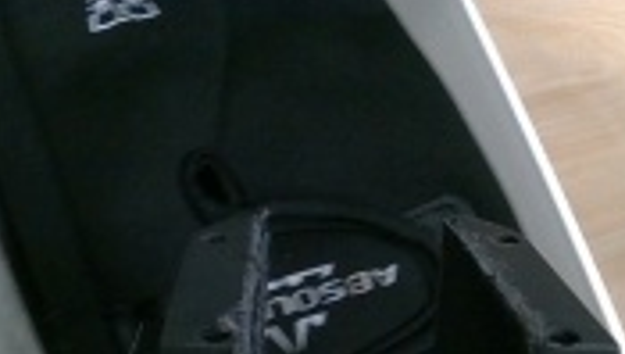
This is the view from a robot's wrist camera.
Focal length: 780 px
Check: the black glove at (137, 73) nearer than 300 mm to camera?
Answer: Yes.
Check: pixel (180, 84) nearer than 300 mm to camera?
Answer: Yes.
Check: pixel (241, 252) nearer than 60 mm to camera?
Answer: No.
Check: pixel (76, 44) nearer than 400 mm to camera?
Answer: Yes.
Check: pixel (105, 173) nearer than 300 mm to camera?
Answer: Yes.
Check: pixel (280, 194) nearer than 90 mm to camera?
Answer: No.
